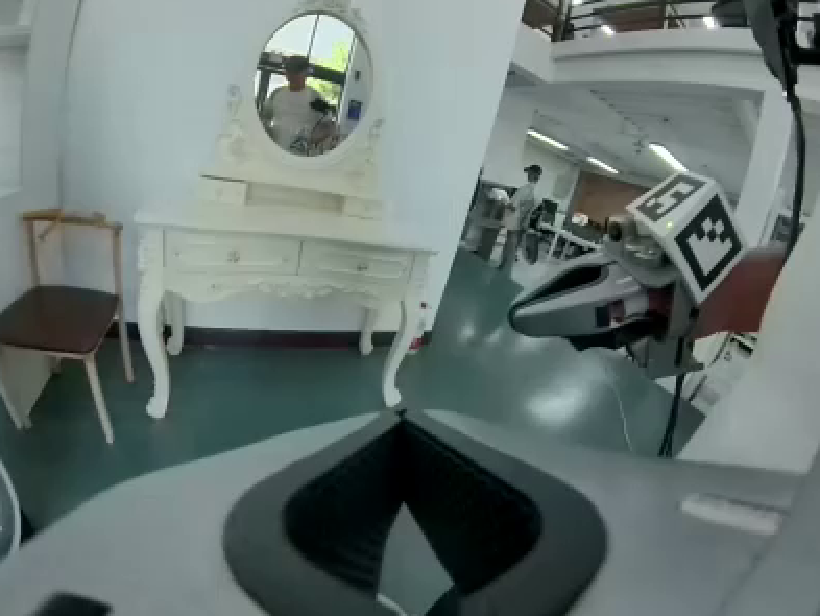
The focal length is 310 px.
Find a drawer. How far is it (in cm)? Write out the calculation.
Location: (245, 253)
Edges: (165, 251), (299, 256)
Apparent size = √((299 − 165)² + (256 − 251)²) = 134 px
Actual size ≈ 41.0 cm
Depth = focal length × actual size / apparent size = 310 × 41.0 / 134 = 94.9 cm
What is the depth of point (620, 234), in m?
0.24
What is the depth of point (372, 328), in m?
1.69
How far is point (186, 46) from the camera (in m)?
0.93
